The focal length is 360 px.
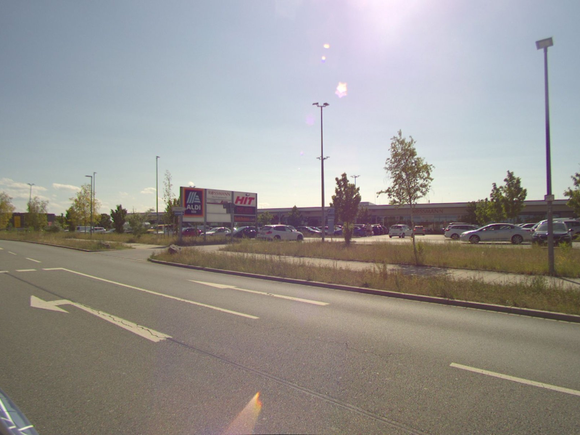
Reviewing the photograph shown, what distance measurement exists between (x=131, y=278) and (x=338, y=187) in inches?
684

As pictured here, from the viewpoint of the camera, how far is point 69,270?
12.5 metres

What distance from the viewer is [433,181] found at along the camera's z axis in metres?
16.4

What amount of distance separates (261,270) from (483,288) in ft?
21.4

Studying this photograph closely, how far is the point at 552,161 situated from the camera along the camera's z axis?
37.7ft

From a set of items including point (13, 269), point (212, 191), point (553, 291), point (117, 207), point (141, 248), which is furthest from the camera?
point (117, 207)

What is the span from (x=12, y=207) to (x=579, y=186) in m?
84.2

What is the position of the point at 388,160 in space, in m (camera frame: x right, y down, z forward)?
(4.57, -2.59, 16.93)

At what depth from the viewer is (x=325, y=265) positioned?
1459 centimetres

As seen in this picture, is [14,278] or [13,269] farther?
[13,269]

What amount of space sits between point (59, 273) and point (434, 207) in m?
74.8

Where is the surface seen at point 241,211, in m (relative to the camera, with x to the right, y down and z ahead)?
(-4.46, -0.57, 33.31)

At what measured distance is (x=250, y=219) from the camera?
34.0 meters

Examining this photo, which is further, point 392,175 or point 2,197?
point 2,197

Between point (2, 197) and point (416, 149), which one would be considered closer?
point (416, 149)

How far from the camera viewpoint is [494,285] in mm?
9025

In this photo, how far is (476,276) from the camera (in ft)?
36.9

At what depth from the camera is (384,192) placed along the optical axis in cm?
1599

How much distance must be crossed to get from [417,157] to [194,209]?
19.2 m

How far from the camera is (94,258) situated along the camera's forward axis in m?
18.9

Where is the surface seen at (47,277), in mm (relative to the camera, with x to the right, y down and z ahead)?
(-7115, 1705, 10475)

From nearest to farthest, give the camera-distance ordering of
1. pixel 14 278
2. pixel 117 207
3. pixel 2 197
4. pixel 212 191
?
pixel 14 278 → pixel 212 191 → pixel 117 207 → pixel 2 197

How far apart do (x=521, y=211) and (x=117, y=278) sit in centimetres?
3285
